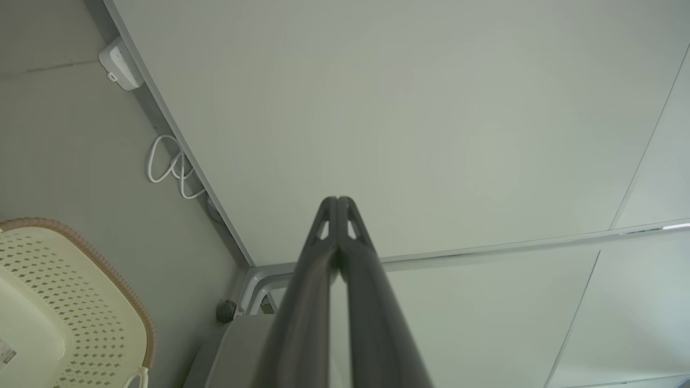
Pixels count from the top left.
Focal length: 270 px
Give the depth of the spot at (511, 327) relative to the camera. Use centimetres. 108.8 centimetres.
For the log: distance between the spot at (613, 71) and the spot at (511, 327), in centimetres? 101.7 centimetres.
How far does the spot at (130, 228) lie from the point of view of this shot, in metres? 0.572 metres.
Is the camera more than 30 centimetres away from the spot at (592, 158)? Yes.
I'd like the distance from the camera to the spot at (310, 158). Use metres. 0.698 metres.
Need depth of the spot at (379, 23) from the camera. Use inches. 20.9 inches.
